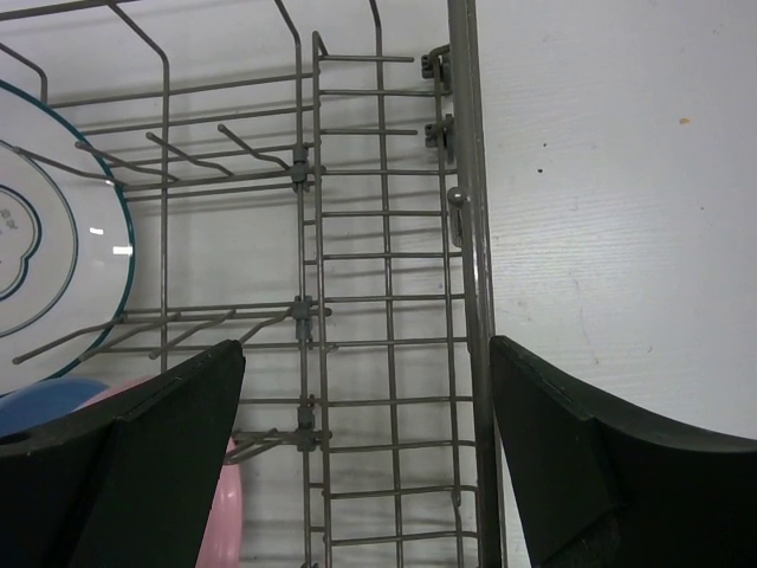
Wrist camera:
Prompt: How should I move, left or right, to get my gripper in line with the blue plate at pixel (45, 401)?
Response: Left

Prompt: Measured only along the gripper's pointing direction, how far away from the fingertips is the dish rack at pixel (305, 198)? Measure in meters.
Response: 0.206 m

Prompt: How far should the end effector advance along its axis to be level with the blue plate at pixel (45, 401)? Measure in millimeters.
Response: 26 mm

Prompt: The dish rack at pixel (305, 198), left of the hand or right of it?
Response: Left

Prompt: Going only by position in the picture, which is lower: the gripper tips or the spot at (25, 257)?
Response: The gripper tips

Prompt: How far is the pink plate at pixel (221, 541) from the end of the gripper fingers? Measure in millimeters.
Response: 217 mm

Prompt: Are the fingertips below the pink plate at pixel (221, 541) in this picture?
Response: No

